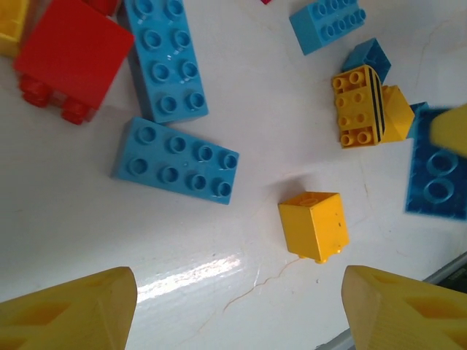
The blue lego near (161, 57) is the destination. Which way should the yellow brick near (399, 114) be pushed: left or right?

Left.

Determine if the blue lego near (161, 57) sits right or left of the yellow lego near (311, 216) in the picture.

Left.

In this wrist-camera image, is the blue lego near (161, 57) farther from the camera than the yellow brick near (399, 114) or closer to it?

Closer.

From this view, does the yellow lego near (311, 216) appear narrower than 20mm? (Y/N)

N.

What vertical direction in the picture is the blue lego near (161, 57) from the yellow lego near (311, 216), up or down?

Up.

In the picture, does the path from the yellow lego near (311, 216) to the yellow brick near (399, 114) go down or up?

Up.

